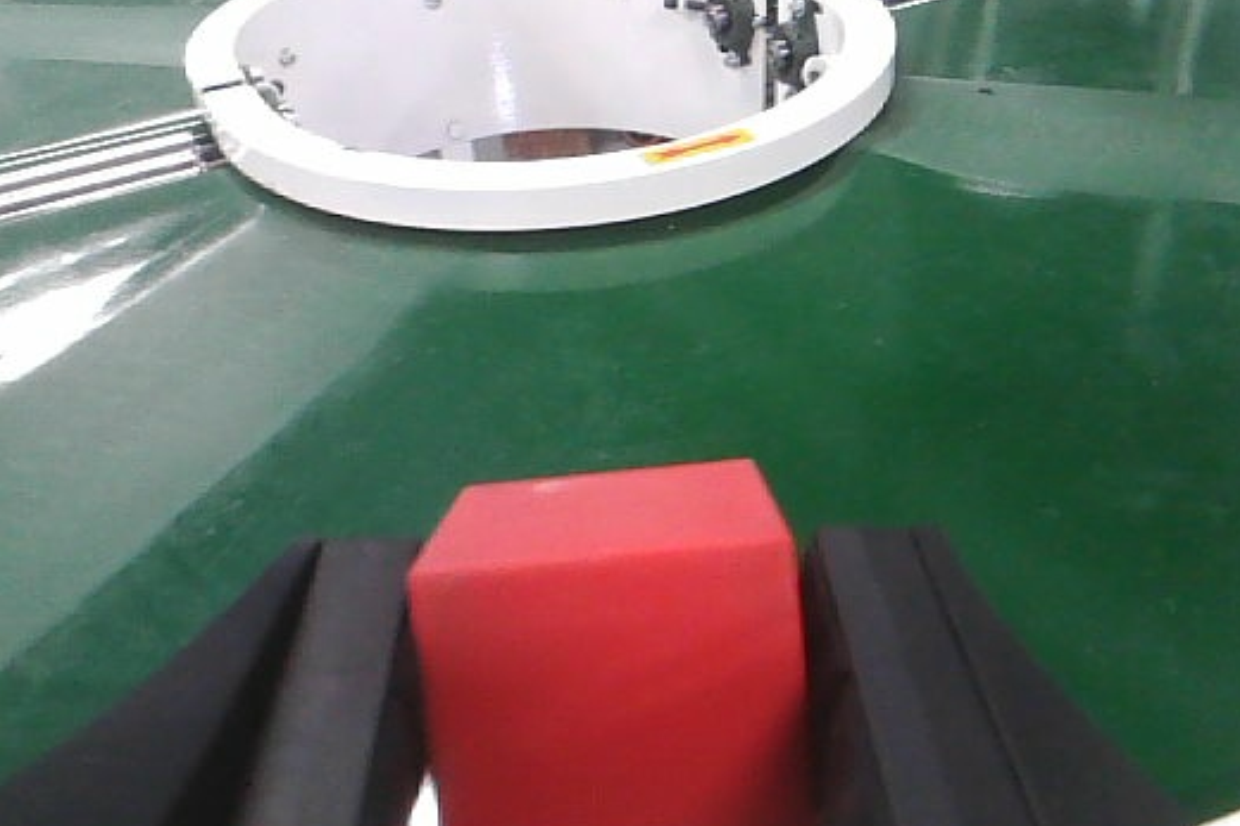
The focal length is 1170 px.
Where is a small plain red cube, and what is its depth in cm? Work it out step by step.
Location: (610, 629)
Edges: (427, 714), (804, 681)
Span in the image = √((804 - 427)² + (714 - 681)²) = 378 px
Physical span ≈ 3.5 cm
Distance = focal length · physical span / span in the image = 1170 · 3.5 / 378 = 10.8 cm
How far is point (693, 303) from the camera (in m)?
0.704
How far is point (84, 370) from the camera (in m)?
0.683
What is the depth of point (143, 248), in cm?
80.3
